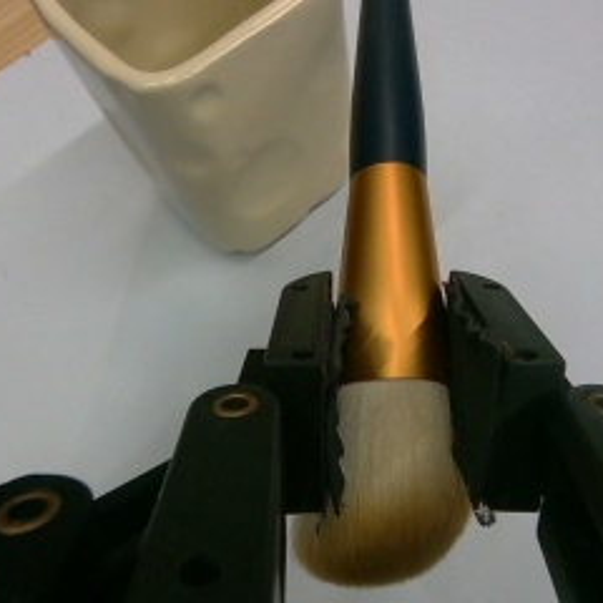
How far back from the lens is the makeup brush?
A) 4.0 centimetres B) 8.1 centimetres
B
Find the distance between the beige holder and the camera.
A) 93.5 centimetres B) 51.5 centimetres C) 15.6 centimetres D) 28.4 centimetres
C
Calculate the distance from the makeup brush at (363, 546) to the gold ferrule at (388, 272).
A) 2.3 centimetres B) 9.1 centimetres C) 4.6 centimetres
C
